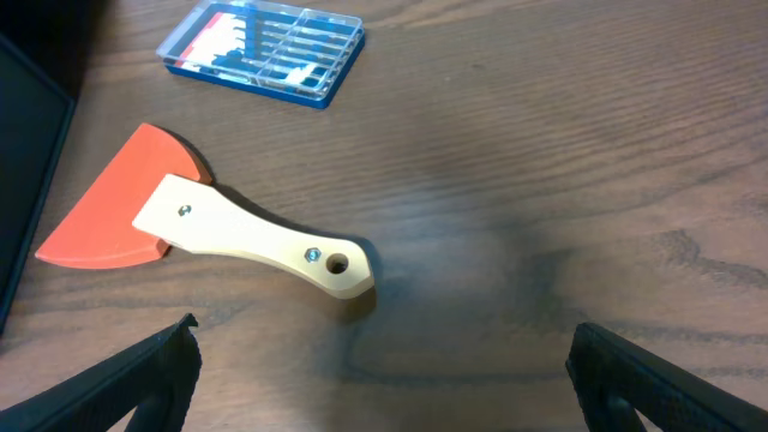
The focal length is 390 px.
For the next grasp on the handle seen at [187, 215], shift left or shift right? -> Left.
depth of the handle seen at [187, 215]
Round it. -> About 8 inches.
